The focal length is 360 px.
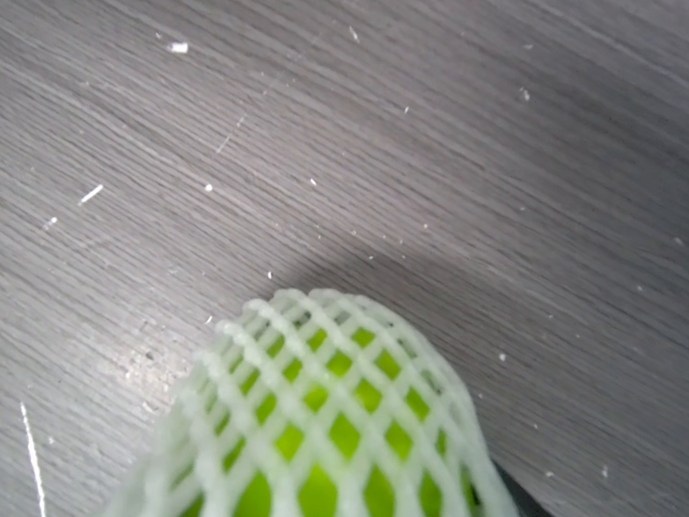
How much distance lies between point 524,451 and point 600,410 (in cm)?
2.8

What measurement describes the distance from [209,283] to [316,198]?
1.81 inches

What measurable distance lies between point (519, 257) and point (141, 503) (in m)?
0.130

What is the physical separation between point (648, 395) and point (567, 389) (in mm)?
26

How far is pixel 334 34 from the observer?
12.4 cm

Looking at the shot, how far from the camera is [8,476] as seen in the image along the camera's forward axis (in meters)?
0.120

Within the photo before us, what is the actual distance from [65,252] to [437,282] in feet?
0.424

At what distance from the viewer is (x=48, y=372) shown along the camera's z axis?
0.121 m

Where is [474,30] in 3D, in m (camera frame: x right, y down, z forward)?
(0.043, -0.070, 0.125)

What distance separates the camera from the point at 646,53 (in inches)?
4.91

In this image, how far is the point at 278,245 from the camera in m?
0.123

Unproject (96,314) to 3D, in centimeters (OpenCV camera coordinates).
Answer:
(-8.7, 1.8, 12.1)

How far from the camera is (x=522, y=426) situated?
0.122 metres

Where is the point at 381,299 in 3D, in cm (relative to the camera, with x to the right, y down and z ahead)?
(1.2, 1.3, 12.2)

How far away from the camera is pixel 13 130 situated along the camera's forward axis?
12.2cm

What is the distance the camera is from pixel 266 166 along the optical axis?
123 mm

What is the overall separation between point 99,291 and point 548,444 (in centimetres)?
16.0

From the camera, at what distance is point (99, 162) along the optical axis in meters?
0.122
